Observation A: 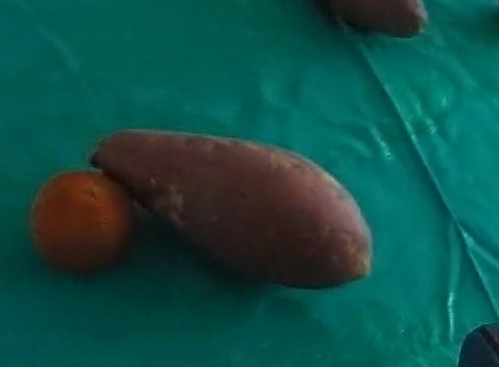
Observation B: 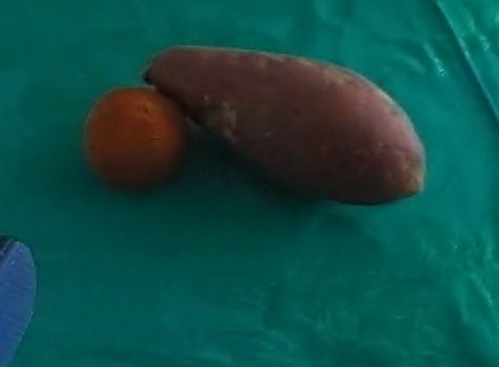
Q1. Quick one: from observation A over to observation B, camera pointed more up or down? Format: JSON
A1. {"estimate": "down"}

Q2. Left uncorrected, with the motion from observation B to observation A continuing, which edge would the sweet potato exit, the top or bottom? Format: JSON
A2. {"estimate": "bottom"}

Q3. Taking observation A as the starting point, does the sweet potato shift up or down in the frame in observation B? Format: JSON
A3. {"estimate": "up"}

